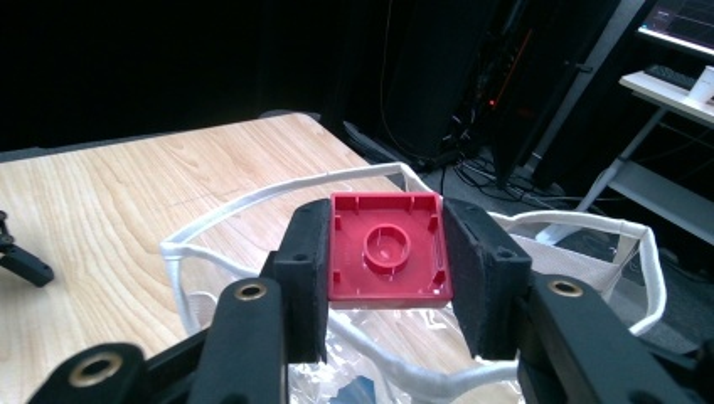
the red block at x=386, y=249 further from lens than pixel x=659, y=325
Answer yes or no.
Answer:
No
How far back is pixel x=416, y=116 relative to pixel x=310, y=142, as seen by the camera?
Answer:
Close to 1.02 m.
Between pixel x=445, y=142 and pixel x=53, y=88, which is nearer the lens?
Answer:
Pixel x=53, y=88, I think.
